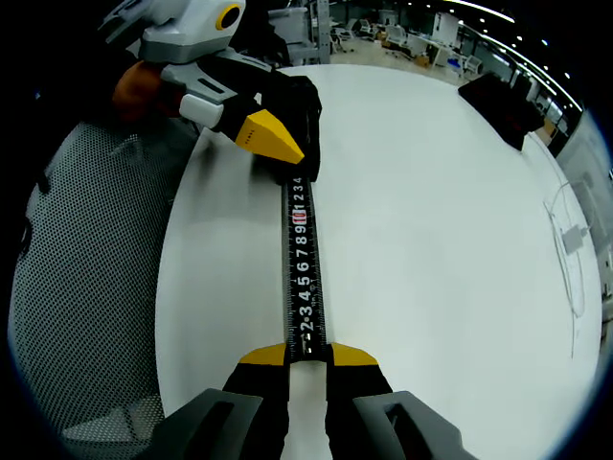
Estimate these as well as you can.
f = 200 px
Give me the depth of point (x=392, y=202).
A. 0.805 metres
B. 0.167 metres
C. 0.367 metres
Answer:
B. 0.167 metres
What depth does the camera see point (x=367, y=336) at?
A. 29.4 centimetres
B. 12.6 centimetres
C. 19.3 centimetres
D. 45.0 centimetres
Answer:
B. 12.6 centimetres
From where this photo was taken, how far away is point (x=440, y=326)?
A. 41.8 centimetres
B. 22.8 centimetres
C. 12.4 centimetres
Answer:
C. 12.4 centimetres
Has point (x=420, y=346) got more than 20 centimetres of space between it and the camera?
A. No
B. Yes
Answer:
A. No
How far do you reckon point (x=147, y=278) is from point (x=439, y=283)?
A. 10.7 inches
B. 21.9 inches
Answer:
A. 10.7 inches
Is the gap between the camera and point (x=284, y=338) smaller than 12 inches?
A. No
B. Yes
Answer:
B. Yes
